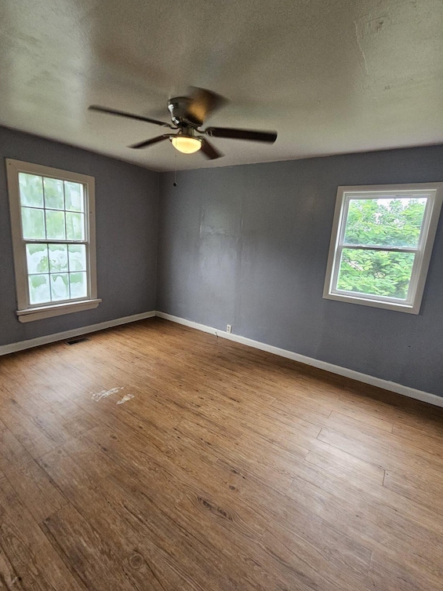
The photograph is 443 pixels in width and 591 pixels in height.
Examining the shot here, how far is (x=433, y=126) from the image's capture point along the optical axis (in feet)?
6.85

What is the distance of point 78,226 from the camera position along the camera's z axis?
11.9 feet

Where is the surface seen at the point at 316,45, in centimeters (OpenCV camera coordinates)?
(47, -124, 130)

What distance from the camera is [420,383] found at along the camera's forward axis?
2.74m

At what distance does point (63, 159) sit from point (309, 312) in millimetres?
3602

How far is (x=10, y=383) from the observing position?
2.59 metres

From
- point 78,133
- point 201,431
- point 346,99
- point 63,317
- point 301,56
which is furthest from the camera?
point 63,317

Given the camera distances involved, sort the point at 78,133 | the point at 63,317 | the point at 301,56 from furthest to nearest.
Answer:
the point at 63,317 > the point at 78,133 > the point at 301,56

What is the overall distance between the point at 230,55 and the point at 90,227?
9.76 ft

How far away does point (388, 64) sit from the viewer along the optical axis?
141 cm

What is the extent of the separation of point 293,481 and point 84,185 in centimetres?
398

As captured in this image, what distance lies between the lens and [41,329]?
3.46 metres

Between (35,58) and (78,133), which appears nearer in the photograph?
(35,58)

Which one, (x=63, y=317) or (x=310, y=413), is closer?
(x=310, y=413)

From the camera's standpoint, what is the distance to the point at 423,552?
4.49 feet

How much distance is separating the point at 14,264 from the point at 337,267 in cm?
374

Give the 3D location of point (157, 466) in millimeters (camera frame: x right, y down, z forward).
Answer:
(-422, 1121, 1774)

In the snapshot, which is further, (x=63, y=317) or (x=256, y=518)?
(x=63, y=317)

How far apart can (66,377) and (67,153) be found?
8.83ft

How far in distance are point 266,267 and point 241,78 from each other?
2.25m

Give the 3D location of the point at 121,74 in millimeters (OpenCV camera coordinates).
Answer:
(-636, -1408, 1671)

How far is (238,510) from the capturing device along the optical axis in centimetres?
152

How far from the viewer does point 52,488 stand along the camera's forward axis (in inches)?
62.0
